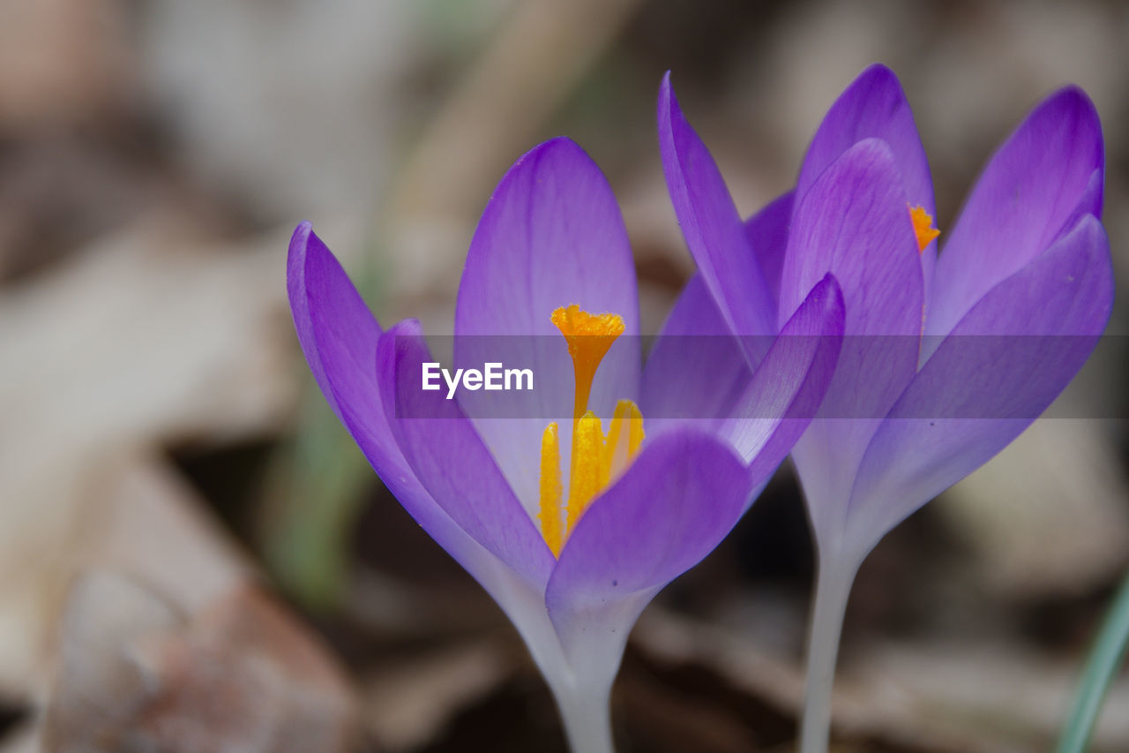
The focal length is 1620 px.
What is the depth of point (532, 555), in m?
0.129
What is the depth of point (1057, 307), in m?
0.125
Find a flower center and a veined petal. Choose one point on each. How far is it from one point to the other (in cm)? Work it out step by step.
Flower center: at (586, 429), depth ≈ 14.1 cm
Veined petal: at (875, 312), depth ≈ 12.9 cm
Offset across the image ≈ 2.5 cm
Depth offset = 14.1 − 12.9 = 1.2 cm
Total distance = √(offset across the image² + depth offset²) = √(2.5² + 1.2²) = 2.8 cm
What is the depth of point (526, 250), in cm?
14.6
